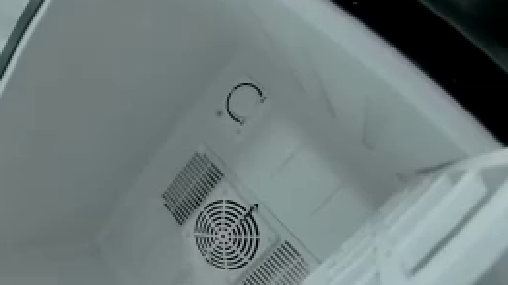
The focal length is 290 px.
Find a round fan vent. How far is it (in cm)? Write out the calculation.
Position in the image: (225, 229)
Edges: (226, 198), (226, 270)
Span in the image = 270 - 198 = 72 px
Actual span ≈ 8.3 cm
Depth = focal length × actual span / span in the image = 290 × 8.3 / 72 = 33.4 cm
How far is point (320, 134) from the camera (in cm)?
29.2
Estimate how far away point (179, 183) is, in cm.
33.2
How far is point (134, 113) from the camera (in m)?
0.268
